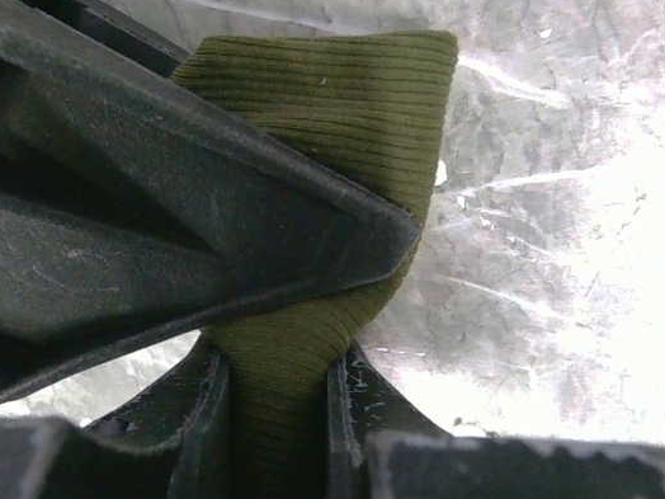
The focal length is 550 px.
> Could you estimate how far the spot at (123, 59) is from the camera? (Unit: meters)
0.083 meters.
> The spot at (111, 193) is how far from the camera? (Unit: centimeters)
9.1 centimeters.
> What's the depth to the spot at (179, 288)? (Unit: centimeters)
10.0 centimeters.
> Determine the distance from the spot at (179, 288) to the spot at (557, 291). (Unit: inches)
3.7 inches.
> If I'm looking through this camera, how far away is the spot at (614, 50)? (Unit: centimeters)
12.2 centimeters.
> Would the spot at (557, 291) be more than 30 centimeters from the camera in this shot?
Nope.
